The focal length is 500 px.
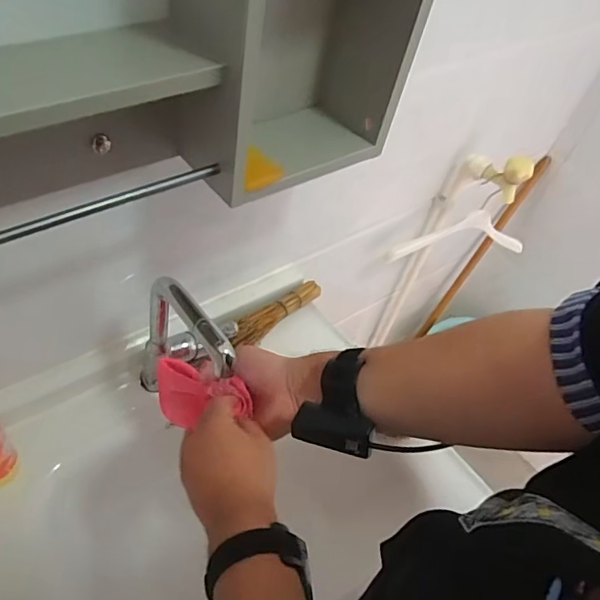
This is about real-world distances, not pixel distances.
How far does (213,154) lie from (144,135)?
7.5 centimetres

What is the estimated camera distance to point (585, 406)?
36.2cm

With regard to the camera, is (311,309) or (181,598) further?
(311,309)

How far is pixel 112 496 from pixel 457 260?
1.141 meters

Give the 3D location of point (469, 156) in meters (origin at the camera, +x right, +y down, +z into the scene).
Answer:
(0.314, -0.267, 1.017)

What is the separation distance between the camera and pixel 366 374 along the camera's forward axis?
459 millimetres

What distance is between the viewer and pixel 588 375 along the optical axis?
35.6 centimetres

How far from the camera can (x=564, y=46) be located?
1.125m

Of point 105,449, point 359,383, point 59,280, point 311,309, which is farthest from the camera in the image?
point 311,309

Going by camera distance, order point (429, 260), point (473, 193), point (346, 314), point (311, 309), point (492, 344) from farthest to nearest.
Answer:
point (429, 260)
point (346, 314)
point (473, 193)
point (311, 309)
point (492, 344)

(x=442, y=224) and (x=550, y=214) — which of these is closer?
(x=442, y=224)

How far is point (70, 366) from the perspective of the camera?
2.234 ft

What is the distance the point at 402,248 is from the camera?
1064 mm

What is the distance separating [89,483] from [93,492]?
13mm

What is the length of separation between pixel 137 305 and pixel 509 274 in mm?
1115

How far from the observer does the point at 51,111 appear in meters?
0.349

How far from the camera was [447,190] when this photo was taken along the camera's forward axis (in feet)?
3.595

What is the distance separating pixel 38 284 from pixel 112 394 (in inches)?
8.04

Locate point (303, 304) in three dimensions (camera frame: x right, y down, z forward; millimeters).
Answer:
(2, 10, 882)

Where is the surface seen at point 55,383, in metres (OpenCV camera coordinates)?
(-0.344, 0.118, 0.667)

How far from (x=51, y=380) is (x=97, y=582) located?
0.275m

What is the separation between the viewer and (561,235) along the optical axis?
4.550 ft

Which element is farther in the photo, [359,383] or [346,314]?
[346,314]
